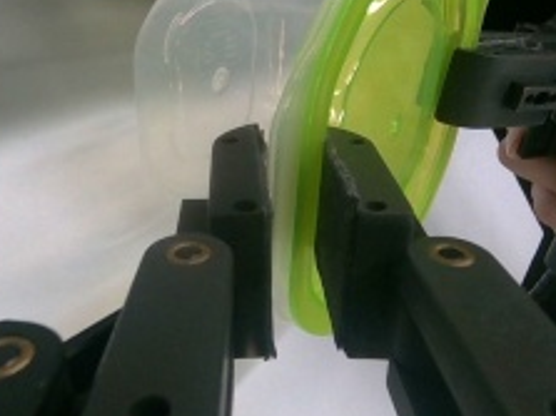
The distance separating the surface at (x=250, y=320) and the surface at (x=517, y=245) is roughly 46.8 cm.
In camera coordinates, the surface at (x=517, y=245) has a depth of 49.7 cm.
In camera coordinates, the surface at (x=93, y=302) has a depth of 16.7 cm.
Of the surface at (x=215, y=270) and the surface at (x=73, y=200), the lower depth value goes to the surface at (x=215, y=270).
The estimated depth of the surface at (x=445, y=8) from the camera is 15.9 cm.
